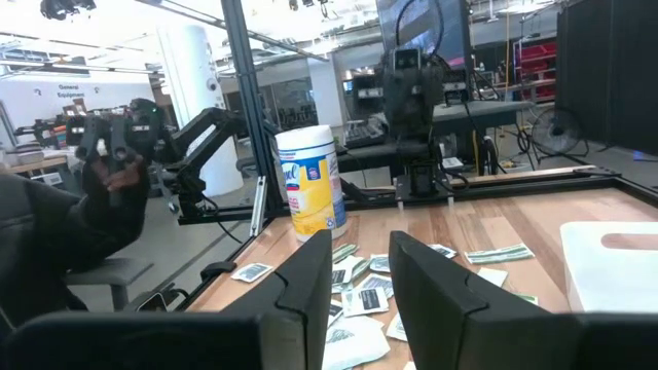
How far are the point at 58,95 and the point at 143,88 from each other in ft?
3.06

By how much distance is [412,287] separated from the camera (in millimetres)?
85

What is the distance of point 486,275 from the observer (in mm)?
427

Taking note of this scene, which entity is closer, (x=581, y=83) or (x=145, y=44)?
(x=581, y=83)

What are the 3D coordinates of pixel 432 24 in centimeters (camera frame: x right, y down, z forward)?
(28.8, -48.7, 102.1)

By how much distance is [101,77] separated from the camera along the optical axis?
14.058ft

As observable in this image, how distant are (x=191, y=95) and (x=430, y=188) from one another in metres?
3.47

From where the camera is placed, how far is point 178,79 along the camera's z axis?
139.52 inches

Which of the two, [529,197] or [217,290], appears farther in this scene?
[529,197]

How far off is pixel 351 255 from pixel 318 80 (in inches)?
196.45

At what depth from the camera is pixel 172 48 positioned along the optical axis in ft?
11.43

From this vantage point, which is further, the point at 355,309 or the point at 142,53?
the point at 142,53

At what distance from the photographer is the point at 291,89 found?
5086 millimetres

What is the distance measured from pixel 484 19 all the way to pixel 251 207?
505.5cm

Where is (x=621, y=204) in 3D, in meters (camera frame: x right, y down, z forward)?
(0.480, 0.033, 0.566)

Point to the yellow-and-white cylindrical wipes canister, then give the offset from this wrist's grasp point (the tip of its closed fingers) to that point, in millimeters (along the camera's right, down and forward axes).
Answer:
[312,180], offset (-53, -25, 466)

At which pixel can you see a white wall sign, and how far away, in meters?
[68,89], 4.032 meters

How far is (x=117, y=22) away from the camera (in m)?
3.86

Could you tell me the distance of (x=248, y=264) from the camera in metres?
0.56
